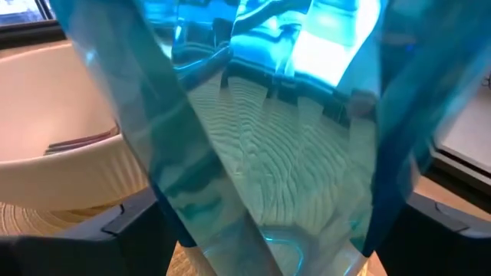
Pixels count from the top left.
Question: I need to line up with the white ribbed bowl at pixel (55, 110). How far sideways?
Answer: left: 166 millimeters

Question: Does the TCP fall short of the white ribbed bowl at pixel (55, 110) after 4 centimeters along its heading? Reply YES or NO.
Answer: YES

